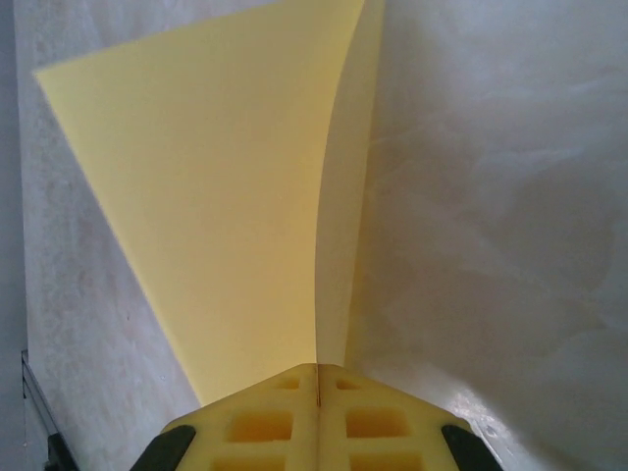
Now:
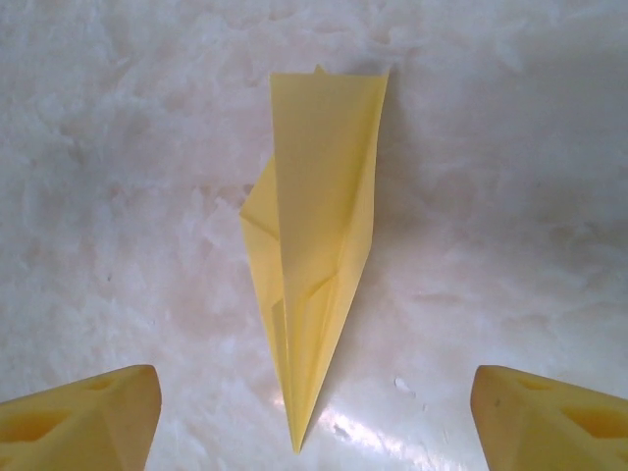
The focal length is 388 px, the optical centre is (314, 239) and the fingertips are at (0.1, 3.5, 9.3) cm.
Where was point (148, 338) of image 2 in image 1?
[162, 394]
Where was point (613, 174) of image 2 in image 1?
out of view
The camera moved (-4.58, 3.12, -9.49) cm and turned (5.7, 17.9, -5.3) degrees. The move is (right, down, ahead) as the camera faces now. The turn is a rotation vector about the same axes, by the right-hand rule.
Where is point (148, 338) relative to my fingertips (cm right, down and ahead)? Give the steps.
Same point in image 1: (162, 394)
Lens distortion: small
Corrected for the turn = (162, 394) rotated by (-5.7, -17.9, 5.3) degrees = (-39, 456)
Parallax in x = -39 - 148 = -187 px
Pixels from centre = -39 - 314 = -353 px
Depth = (focal length * move right - pixels from centre * move ahead) / parallax = (388 * (-4.58) - (-353) * (-9.49)) / (-187) = (-1777.04 - 3349.97) / (-187) = -5127.01 / (-187) = 27.4 cm
Right of the camera = (x - centre x) * depth / focal length = (148 - 314) * 27.4 / 388 = -11.7 cm
Down from the camera = (y - centre y) * depth / focal length = (338 - 239) * 27.4 / 388 = 7.0 cm
From the fingertips = (right, down, depth) - fingertips = (-11.7, 7.0, 27.4) - (0.1, 3.5, 9.3) = (-11.8, 3.5, 18.1) cm
Would the fingertips close on that exact spot? no
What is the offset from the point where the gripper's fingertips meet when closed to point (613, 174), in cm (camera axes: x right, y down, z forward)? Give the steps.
Same point in image 1: out of view, so can't triangulate
Depth ≈ 16.0 cm
Right of the camera ≈ 12.6 cm
Down from the camera ≈ -2.7 cm
From the fingertips = (right, down, depth) - fingertips = (12.6, -2.7, 16.0) - (0.1, 3.5, 9.3) = (12.5, -6.2, 6.7) cm
Would the fingertips close on that exact spot? no
